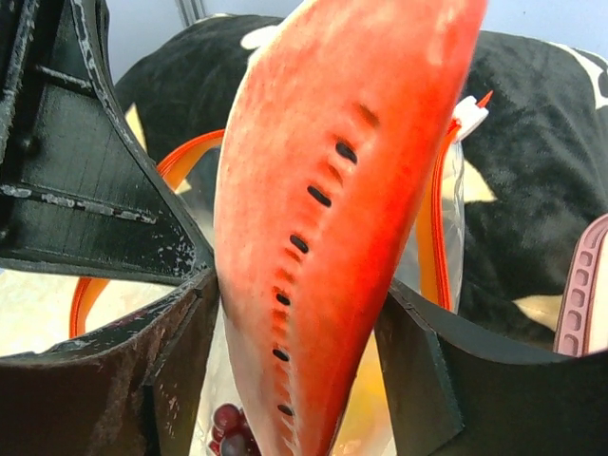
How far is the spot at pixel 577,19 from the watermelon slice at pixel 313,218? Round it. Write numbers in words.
Fifty-two centimetres
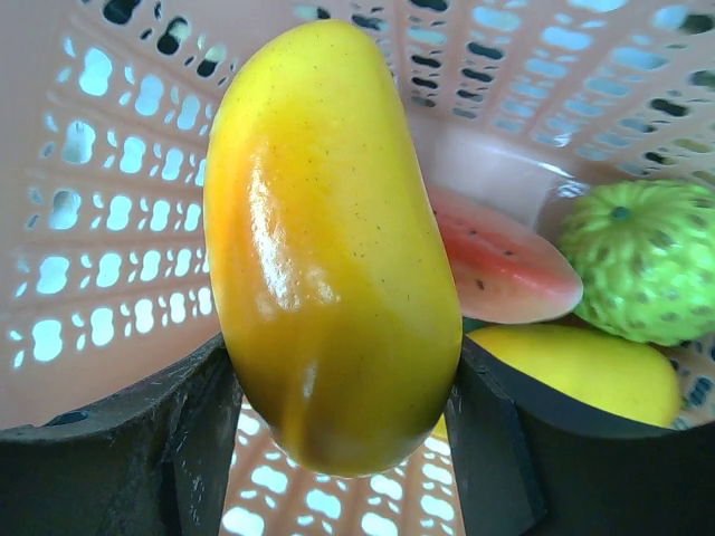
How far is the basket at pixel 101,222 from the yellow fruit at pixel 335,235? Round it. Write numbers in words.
Eleven centimetres
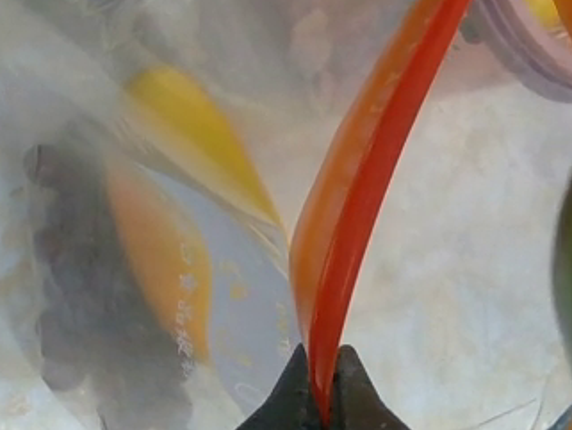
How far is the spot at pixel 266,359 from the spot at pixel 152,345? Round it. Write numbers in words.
Six centimetres
